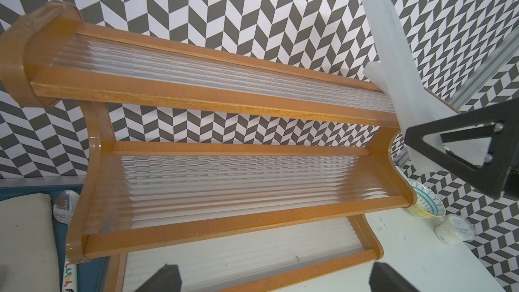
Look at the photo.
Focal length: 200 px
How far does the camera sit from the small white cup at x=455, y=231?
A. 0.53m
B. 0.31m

A

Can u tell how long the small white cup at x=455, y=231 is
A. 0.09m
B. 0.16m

A

